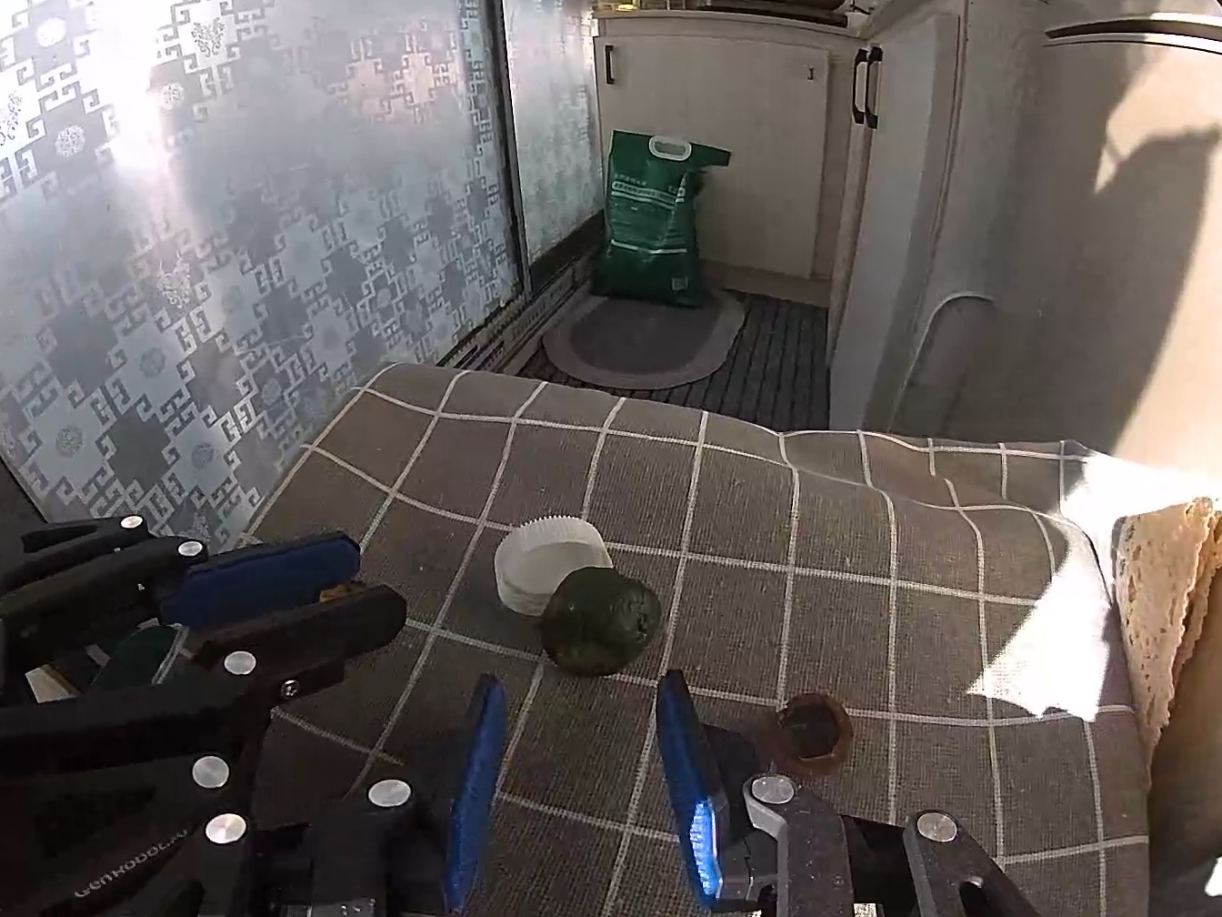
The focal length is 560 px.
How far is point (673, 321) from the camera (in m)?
1.171
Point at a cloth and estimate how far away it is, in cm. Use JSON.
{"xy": [916, 581], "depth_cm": 14.6}
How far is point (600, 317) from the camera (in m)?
1.187
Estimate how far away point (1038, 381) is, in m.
0.289
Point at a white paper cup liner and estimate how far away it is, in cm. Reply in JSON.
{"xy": [537, 553], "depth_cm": 14.1}
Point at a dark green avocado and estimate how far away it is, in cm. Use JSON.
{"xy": [604, 615], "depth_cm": 13.3}
